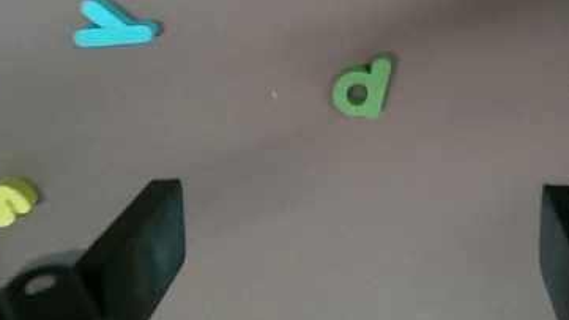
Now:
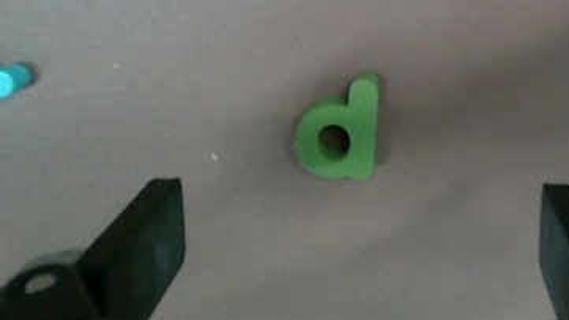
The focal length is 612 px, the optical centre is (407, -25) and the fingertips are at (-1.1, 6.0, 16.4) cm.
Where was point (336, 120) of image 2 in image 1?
[362, 81]
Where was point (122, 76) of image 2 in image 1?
[222, 37]
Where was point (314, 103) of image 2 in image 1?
[349, 67]
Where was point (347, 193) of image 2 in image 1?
[361, 125]
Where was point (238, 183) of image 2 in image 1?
[289, 114]
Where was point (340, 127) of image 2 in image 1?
[363, 85]
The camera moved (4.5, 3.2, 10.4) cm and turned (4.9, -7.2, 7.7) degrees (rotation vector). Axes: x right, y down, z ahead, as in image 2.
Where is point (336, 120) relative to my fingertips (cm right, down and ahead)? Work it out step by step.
In image 1: (362, 81)
Lens distortion: small
With the camera's turn undone = (362, 81) rotated by (-4.9, 7.2, -7.7) degrees = (457, 136)
Disparity in x = 457 - 336 = 121 px
Pixels from centre = 457 - 407 = 50 px
Depth = (focal length · move right - pixels from centre · move ahead) / disparity = (612 · 4.5 - 50 · 10.4) / 121 = (2754 - 520) / 121 = 2234 / 121 = 18.5 cm
Right of the camera = (x - centre x) · depth / focal length = (336 - 407) · 18.5 / 612 = -2.1 cm
Down from the camera = (y - centre y) · depth / focal length = (120 - (-25)) · 18.5 / 612 = 4.4 cm
From the fingertips = (right, down, depth) - fingertips = (-2.1, 4.4, 18.5) - (-1.1, 6.0, 16.4) = (-1.0, -1.6, 2.1) cm
Would closing now pinch that exact spot? no
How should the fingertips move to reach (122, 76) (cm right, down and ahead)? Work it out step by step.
In image 1: (222, 37)
Lens distortion: small
With the camera's turn undone = (222, 37) rotated by (-4.9, 7.2, -7.7) degrees = (314, 107)
Disparity in x = 314 - 122 = 192 px
Pixels from centre = 314 - 407 = -93 px
Depth = (focal length · move right - pixels from centre · move ahead) / disparity = (612 · 4.5 - (-93) · 10.4) / 192 = (2754 - (-967.2)) / 192 = 3721.2 / 192 = 19.4 cm
Right of the camera = (x - centre x) · depth / focal length = (122 - 407) · 19.4 / 612 = -9.0 cm
Down from the camera = (y - centre y) · depth / focal length = (76 - (-25)) · 19.4 / 612 = 3.2 cm
From the fingertips = (right, down, depth) - fingertips = (-9.0, 3.2, 19.4) - (-1.1, 6.0, 16.4) = (-7.9, -2.8, 3.0) cm
Would closing now pinch that exact spot? no
